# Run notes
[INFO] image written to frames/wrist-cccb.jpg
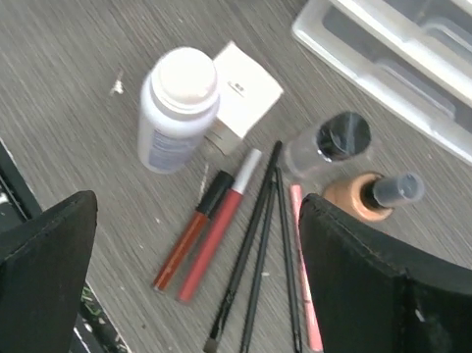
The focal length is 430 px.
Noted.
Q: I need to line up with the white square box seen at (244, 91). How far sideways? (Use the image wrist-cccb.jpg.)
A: Right by 34 millimetres.
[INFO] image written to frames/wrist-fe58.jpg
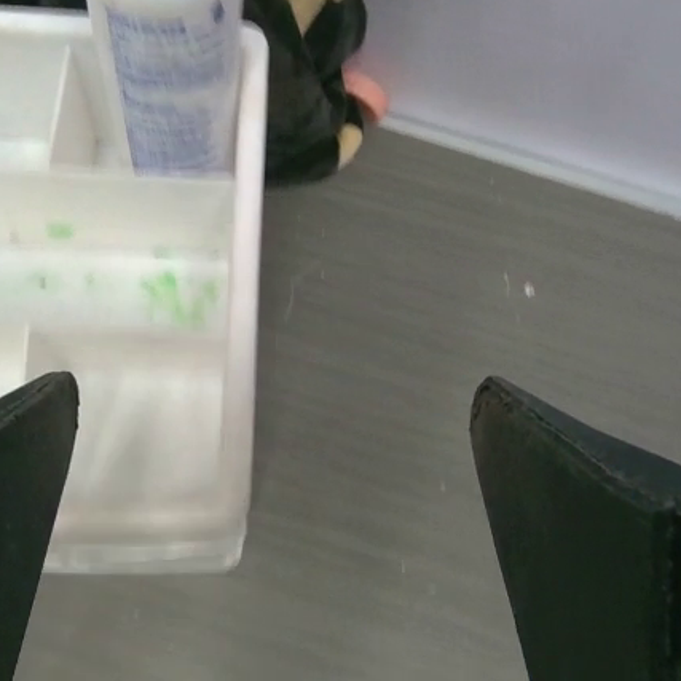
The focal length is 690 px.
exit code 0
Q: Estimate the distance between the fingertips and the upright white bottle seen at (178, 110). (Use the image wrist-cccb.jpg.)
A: 67 millimetres.
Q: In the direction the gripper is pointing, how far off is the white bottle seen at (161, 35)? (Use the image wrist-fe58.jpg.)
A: 89 millimetres.
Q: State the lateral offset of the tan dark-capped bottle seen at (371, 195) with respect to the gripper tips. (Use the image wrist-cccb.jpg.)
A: Right by 121 millimetres.
